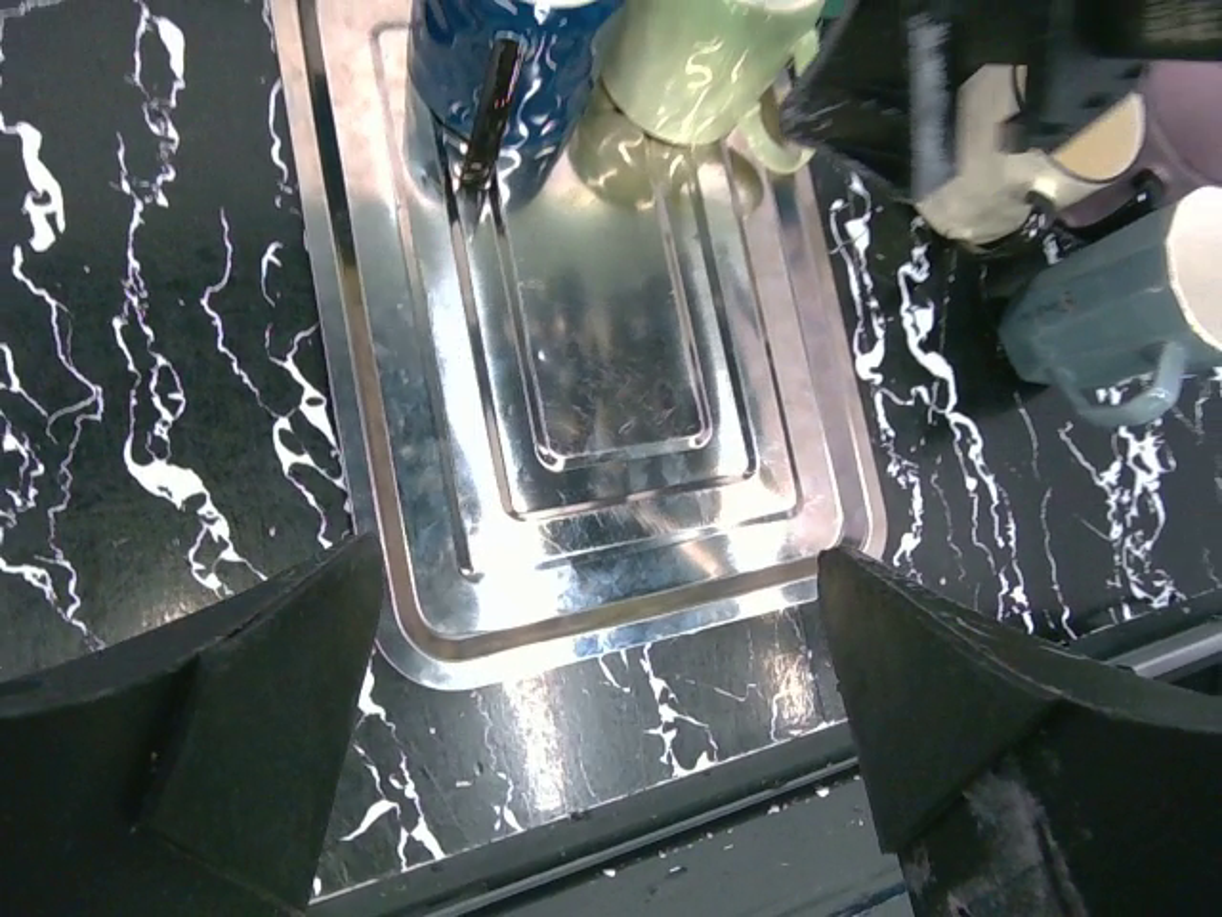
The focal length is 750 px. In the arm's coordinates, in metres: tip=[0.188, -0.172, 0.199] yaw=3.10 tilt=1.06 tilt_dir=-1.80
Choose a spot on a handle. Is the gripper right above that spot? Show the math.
Handle: pixel (1148, 405)
Going straight down, the gripper lands at: (469, 575)
Gap right in the image ≈ 0.294 m
Gap up in the image ≈ 0.080 m
Image right, in the arm's axes = (cos(yaw), sin(yaw)) = (cos(3.10), sin(3.10)) = (-0.999, 0.042)
Image up, in the arm's axes = (-sin(yaw), cos(yaw)) = (-0.042, -0.999)
Move = gap right × image right + gap up × image up = 0.294 × (-0.999, 0.042) + 0.080 × (-0.042, -0.999) = (-0.297, -0.068) m
Goal = tip + move = (0.188, -0.172) + (-0.297, -0.068) = (-0.109, -0.240) m
Distance to move = √((-0.297)² + (-0.068)²) = 0.305 m
Lined up (within 0.02 m)? 0.305 ≥ 0.02, so no
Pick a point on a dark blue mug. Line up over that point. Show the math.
Dark blue mug: pixel (503, 67)
Going straight down, the gripper lands at: (469, 575)
Gap right in the image ≈ -0.006 m, after correcting for the viewing angle (in raw pixels, the point is right of the landing spot)
Gap up in the image ≈ 0.194 m
Image right, in the arm's axes = (cos(yaw), sin(yaw)) = (cos(3.10), sin(3.10)) = (-0.999, 0.042)
Image up, in the arm's axes = (-sin(yaw), cos(yaw)) = (-0.042, -0.999)
Move = gap right × image right + gap up × image up = -0.006 × (-0.999, 0.042) + 0.194 × (-0.042, -0.999) = (-0.002, -0.194) m
Goal = tip + move = (0.188, -0.172) + (-0.002, -0.194) = (0.186, -0.366) m
Distance to move = √((-0.002)² + (-0.194)²) = 0.194 m
Lined up before moving (within 0.02 m)? 0.194 ≥ 0.02, so no
